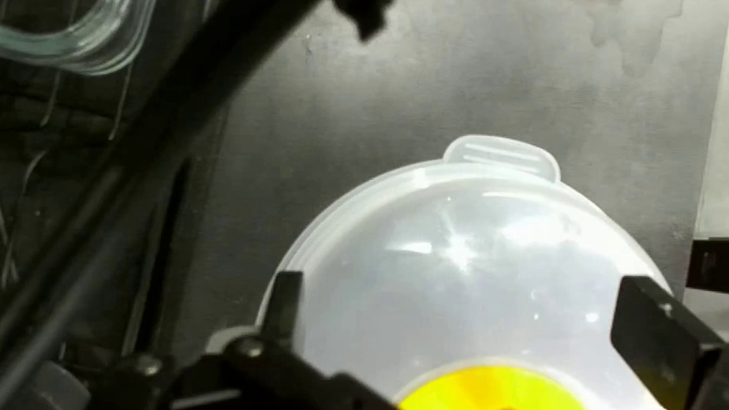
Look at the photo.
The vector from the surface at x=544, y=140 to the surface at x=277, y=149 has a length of 14.8 centimetres.
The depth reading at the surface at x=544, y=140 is 32.6 centimetres.
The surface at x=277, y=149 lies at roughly 31.1 centimetres from the camera.
